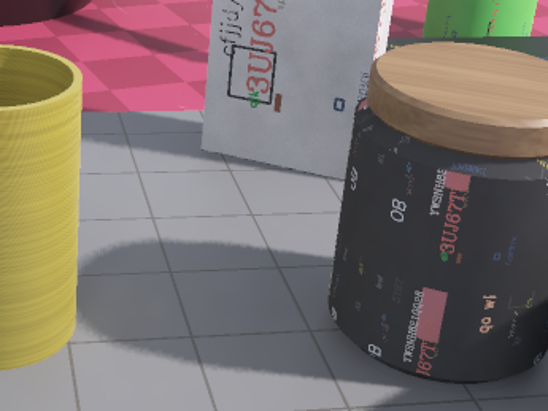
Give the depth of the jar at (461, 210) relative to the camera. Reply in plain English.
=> Roughly 0.383 m from the viewpoint.
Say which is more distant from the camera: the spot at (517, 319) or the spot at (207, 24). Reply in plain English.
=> The spot at (207, 24), by depth.
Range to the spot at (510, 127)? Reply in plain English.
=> 0.372 m.
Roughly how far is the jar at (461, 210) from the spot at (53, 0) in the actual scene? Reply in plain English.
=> 0.453 m or so.
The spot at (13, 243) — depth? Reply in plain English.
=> The depth is 0.374 m.
